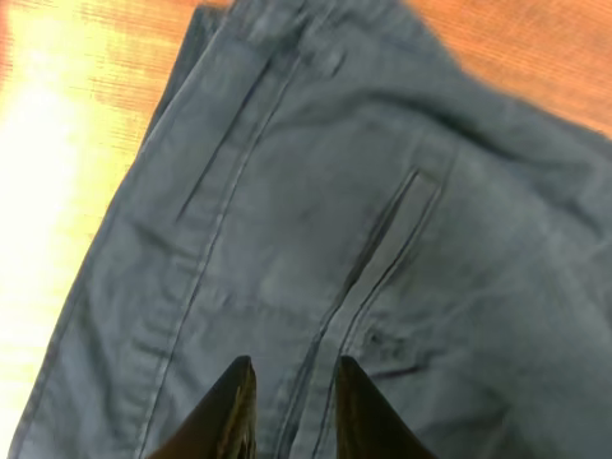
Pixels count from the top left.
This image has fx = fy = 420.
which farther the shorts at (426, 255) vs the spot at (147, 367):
The shorts at (426, 255)
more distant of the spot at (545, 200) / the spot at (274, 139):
The spot at (545, 200)
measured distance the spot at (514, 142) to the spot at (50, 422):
24.0 cm
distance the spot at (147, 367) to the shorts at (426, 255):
13.3 cm
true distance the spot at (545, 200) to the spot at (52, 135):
22.7 cm
